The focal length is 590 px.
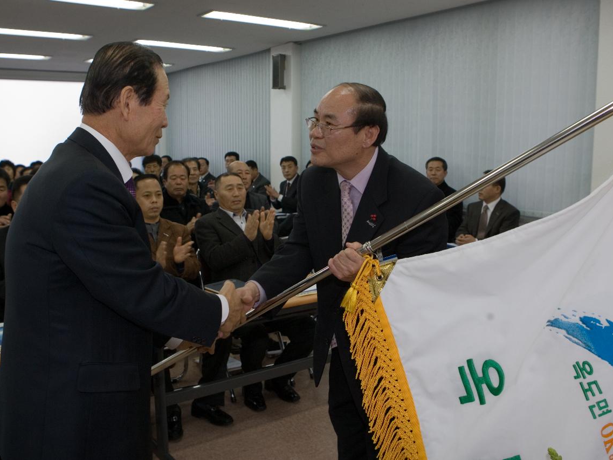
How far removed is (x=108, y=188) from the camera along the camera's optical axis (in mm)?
1282

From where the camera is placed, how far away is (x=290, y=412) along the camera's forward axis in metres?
3.32

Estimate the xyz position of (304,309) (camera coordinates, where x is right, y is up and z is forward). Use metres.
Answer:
(-0.01, -0.41, 3.03)

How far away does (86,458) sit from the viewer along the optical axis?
1.33 metres

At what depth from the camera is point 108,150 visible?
4.59ft

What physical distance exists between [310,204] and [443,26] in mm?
4898

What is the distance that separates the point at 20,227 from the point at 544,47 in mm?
5055

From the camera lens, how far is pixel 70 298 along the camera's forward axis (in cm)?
130

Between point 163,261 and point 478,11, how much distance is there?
415cm

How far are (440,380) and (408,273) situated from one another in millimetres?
253

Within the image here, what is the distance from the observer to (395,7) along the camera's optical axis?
603cm

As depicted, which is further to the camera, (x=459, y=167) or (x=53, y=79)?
(x=53, y=79)

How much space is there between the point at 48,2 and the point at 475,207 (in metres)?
4.73

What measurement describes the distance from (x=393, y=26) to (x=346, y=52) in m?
0.87

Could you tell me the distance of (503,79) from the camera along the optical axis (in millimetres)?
5621

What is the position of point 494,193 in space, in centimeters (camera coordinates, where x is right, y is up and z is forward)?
(169, 33, 529)

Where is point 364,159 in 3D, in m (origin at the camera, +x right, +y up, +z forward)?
(0.18, 0.22, 1.85)

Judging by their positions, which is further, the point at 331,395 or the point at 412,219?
the point at 331,395

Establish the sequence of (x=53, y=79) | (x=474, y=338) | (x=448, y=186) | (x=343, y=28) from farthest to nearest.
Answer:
(x=53, y=79)
(x=343, y=28)
(x=448, y=186)
(x=474, y=338)

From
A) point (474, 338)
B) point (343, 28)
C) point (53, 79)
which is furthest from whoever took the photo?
point (53, 79)

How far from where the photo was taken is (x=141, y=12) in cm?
641

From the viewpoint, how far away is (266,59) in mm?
9018

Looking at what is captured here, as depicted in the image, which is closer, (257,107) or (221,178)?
(221,178)
